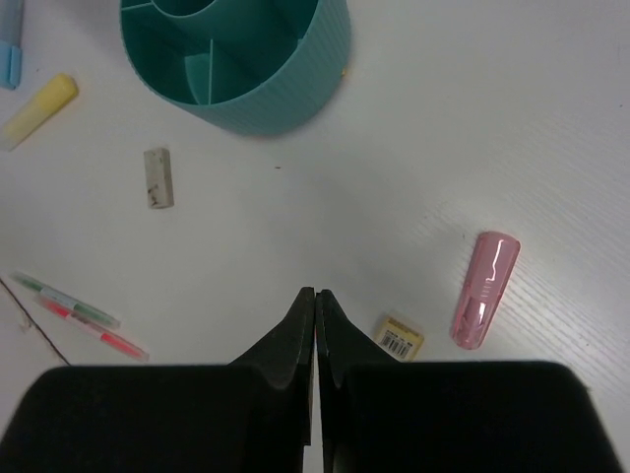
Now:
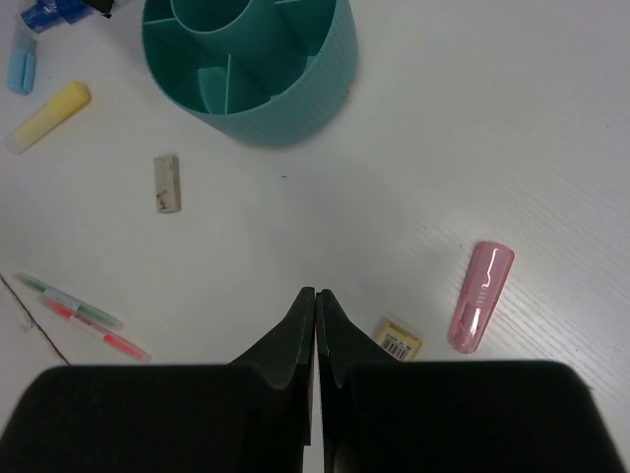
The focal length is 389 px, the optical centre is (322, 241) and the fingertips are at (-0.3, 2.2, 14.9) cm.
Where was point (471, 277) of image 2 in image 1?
[474, 269]
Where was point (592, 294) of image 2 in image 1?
[603, 285]
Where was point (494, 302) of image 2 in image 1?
[499, 295]
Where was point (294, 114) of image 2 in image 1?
[283, 102]
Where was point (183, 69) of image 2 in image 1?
[168, 58]
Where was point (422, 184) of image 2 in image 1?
[422, 173]
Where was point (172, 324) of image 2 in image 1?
[169, 322]
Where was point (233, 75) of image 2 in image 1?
[217, 61]
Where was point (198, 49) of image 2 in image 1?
[180, 36]
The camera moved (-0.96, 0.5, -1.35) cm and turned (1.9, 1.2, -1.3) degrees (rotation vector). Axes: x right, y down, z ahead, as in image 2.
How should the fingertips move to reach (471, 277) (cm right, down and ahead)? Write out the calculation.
Match in image 1: (474, 269)
Lens distortion: small
With the camera's turn undone = (474, 269) rotated by (-1.9, -1.2, 1.3) degrees = (464, 285)
Parallax in y = 285 - 277 = 8 px, too small to triangulate
Estimated depth ≈ 28.7 cm
Right of the camera = (x - centre x) · depth / focal length = (471 - 322) · 28.7 / 389 = 11.0 cm
Down from the camera = (y - centre y) · depth / focal length = (277 - 241) · 28.7 / 389 = 2.7 cm
Offset = (right, down, depth) - fingertips = (11.0, 2.7, 28.7) - (-0.3, 2.2, 14.9) = (11.3, 0.5, 13.8) cm
Would closing now pinch that exact spot? no
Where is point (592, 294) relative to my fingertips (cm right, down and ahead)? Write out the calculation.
Match in image 1: (603, 285)
Lens distortion: small
With the camera's turn undone = (603, 285) rotated by (-1.9, -1.2, 1.3) degrees = (591, 304)
Parallax in y = 304 - 294 = 10 px
Pixels from centre = 304 - 241 = 63 px
Depth = (focal length · move down - pixels from centre · move ahead) / parallax = (389 · 0.5 - 63 · (-1.35)) / 10 = (194.5 - (-85.05)) / 10 = 279.55 / 10 = 28.0 cm
Right of the camera ≈ 19.7 cm
Down from the camera ≈ 3.8 cm
Offset = (right, down, depth) - fingertips = (19.7, 3.8, 28.0) - (-0.3, 2.2, 14.9) = (20.0, 1.6, 13.1) cm
Would closing now pinch that exact spot? no
